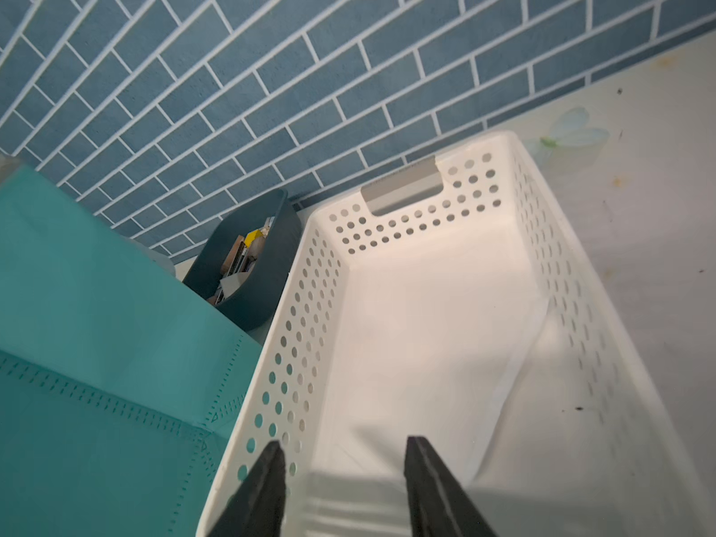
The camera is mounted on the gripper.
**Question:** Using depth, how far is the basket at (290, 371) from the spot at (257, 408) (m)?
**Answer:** They're about 0.048 metres apart.

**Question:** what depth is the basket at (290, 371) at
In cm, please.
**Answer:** 25.1 centimetres or so.

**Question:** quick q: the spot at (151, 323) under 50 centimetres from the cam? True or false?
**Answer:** true

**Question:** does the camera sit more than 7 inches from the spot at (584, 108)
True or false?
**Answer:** true

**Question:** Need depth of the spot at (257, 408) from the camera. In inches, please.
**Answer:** That's 8.1 inches.

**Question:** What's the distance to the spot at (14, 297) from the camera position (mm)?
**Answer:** I'd say 145 millimetres.

